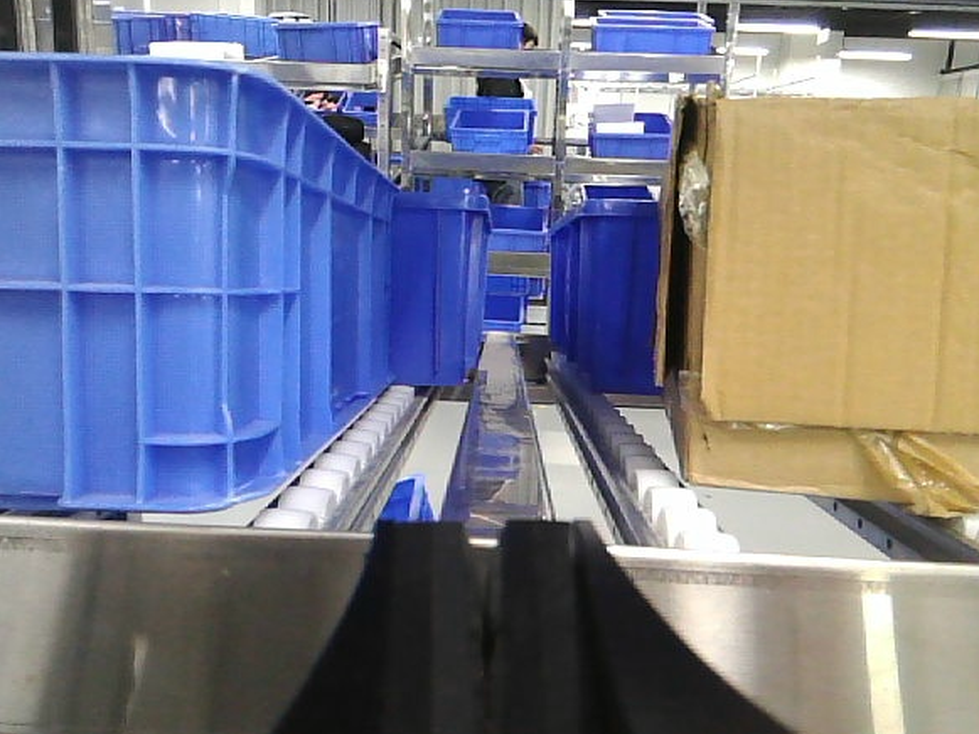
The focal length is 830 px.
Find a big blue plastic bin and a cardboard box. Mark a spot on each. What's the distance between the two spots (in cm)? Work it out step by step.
Big blue plastic bin: at (149, 357), depth ≈ 30.7 cm
Cardboard box: at (841, 298), depth ≈ 40.1 cm
Offset across the image ≈ 29.6 cm
Depth offset = 40.1 − 30.7 = 9.4 cm
Straight-line distance = √(offset across the image² + depth offset²) = √(29.6² + 9.4²) = 31.1 cm
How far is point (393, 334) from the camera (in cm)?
73.6
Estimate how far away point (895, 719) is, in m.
0.245
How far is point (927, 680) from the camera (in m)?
0.245
